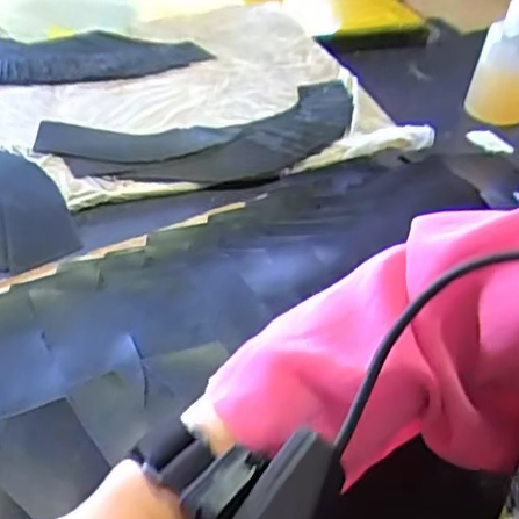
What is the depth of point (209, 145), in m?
0.623
